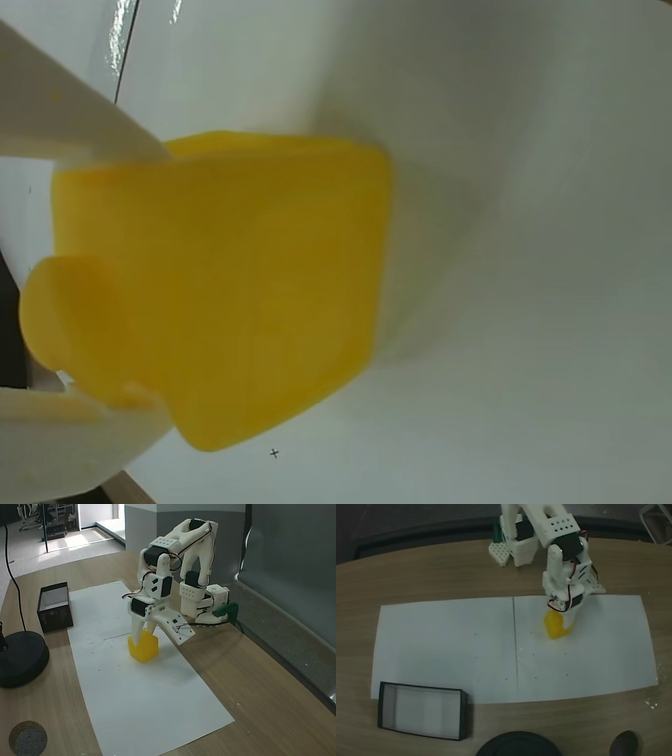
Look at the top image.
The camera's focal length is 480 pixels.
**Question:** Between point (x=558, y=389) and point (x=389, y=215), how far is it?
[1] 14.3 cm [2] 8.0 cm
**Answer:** 2

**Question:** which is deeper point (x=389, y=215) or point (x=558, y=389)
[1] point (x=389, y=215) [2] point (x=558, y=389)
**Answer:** 1

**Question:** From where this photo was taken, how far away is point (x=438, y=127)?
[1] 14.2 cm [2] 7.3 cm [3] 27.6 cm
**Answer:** 1

